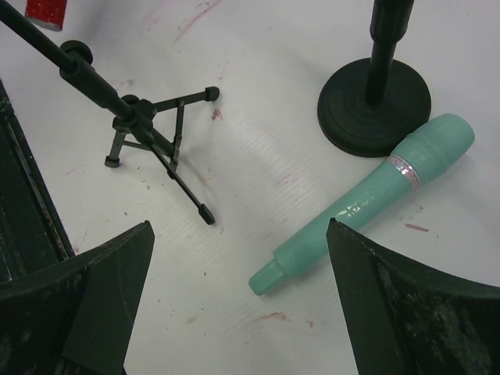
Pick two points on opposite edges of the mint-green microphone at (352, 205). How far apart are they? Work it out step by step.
Actual size: about 23.1 cm
Endpoints: (249, 280), (467, 123)
Size in the image = sqrt((467 - 249)^2 + (280 - 123)^2) = 269 px
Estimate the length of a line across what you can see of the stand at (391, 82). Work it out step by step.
Actual size: about 9.0 cm
Endpoints: (355, 61), (431, 106)
Size in the image = sqrt((431 - 355)^2 + (106 - 61)^2) = 88 px
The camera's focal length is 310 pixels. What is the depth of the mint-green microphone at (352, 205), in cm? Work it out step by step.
Distance = focal length * actual size / size in the image = 310 * 23.1 / 269 = 26.6 cm
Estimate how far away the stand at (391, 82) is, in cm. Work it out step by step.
Distance = focal length * actual size / size in the image = 310 * 9.0 / 88 = 31.7 cm
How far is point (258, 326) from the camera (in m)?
0.287
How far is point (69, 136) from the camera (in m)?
0.412
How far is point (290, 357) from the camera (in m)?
0.272
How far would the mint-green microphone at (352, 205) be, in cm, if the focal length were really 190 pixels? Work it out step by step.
Distance = focal length * actual size / size in the image = 190 * 23.1 / 269 = 16.3 cm
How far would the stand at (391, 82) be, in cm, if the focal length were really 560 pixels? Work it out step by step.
Distance = focal length * actual size / size in the image = 560 * 9.0 / 88 = 57.3 cm
